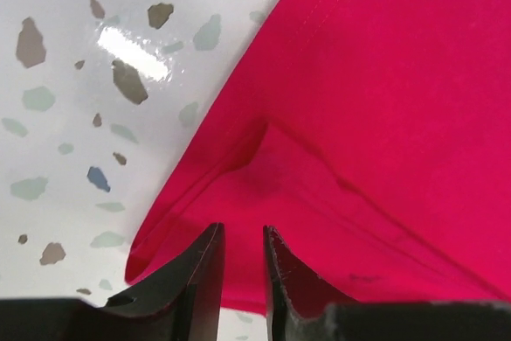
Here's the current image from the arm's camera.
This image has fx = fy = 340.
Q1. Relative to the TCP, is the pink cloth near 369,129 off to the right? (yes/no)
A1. yes

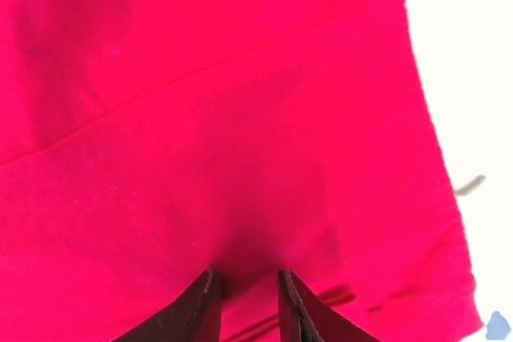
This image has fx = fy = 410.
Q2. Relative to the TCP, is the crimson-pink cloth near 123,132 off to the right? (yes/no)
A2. no

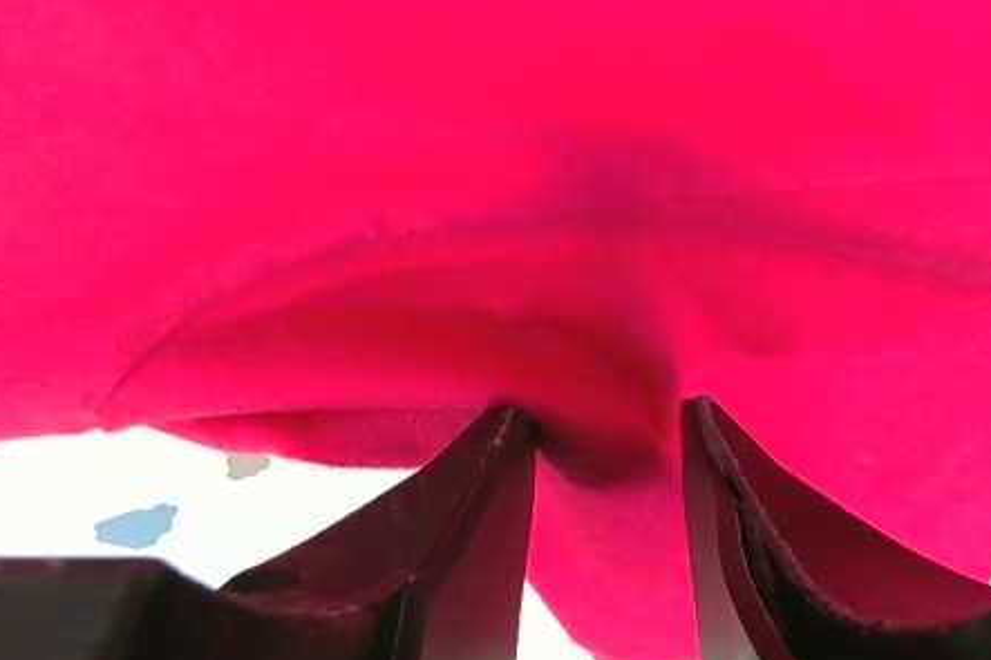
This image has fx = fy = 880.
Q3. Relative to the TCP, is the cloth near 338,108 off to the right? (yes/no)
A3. no

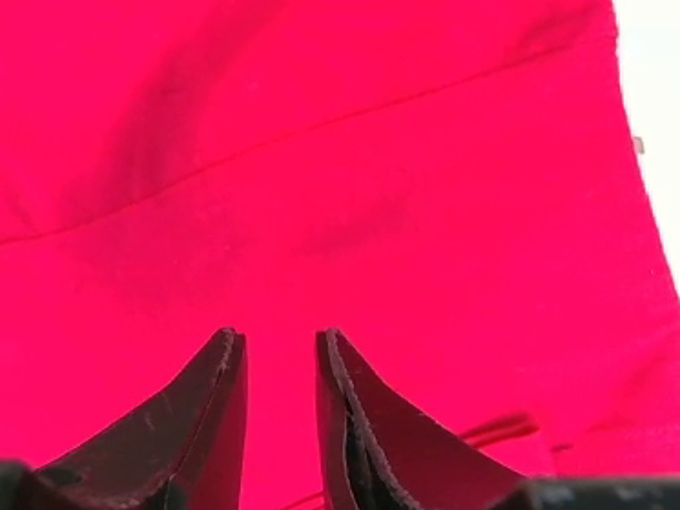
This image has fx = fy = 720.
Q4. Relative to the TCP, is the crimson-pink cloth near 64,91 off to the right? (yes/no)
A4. no

